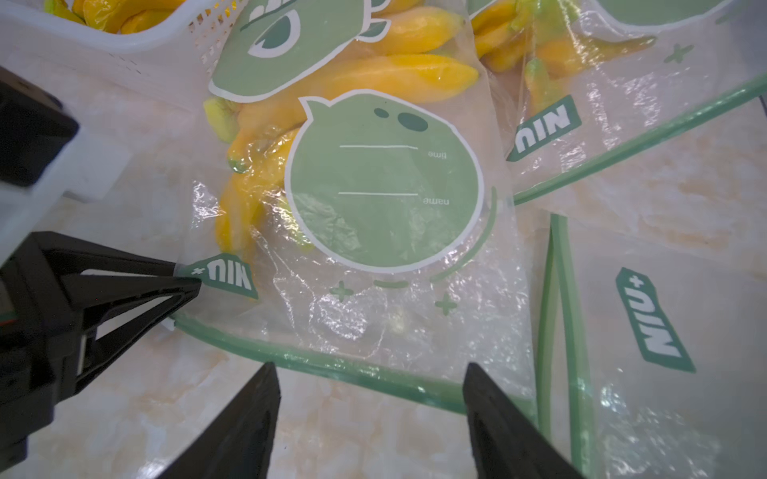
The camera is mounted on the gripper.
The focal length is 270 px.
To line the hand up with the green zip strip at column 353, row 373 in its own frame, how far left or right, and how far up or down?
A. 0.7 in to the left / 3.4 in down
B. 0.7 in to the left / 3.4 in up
A. 0.7 in to the left / 3.4 in down
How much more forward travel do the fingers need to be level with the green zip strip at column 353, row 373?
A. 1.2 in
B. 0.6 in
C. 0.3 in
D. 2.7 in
D. 2.7 in
